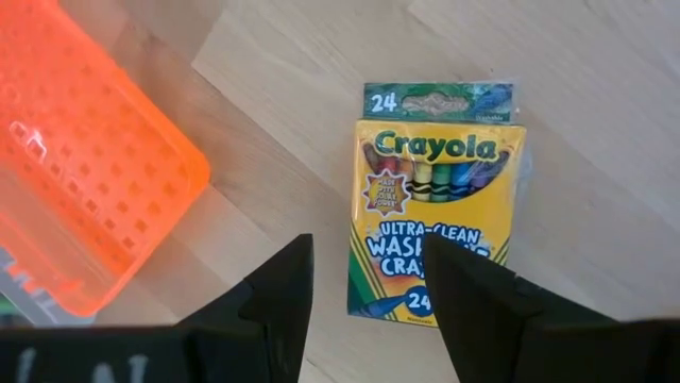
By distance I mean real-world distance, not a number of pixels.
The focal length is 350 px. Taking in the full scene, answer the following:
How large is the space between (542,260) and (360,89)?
12.4 centimetres

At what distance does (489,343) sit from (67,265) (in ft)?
0.848

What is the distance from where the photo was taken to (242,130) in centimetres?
19.7

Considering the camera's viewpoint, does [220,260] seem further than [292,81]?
Yes

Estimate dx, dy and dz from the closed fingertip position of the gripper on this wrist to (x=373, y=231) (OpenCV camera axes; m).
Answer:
(0.005, -0.001, 0.052)

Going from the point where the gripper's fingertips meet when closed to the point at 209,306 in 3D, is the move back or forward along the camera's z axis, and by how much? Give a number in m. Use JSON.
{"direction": "back", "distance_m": 0.044}

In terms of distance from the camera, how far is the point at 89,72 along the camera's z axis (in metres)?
0.207

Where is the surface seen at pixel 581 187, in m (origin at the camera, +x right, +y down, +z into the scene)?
(0.114, -0.002, 0.163)

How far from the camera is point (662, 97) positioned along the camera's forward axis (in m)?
0.148

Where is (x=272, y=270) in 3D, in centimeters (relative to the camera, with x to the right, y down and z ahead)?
(-1.5, 1.8, 8.0)

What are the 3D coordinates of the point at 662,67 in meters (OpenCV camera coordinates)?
(0.136, -0.053, 0.146)

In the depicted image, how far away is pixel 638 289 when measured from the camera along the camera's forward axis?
16.6 cm

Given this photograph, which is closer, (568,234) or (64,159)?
(568,234)

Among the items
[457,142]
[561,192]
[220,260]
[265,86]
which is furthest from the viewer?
[220,260]

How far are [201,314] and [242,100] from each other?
0.152 m

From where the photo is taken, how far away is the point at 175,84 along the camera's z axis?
0.201 meters

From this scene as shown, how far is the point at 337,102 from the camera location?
0.181 meters

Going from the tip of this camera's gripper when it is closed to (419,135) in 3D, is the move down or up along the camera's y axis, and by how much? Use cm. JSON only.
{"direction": "up", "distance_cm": 4.3}

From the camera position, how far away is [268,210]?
20.3 centimetres

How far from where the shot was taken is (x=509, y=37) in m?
0.157

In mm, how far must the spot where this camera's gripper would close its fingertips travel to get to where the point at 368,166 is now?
56

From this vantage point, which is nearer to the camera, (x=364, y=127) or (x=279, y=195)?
(x=364, y=127)

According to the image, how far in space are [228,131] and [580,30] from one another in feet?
0.583

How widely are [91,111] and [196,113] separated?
0.227ft

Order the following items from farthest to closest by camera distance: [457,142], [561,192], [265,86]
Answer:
1. [265,86]
2. [561,192]
3. [457,142]

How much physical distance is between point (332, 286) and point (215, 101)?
0.409 ft

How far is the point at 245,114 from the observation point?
195mm
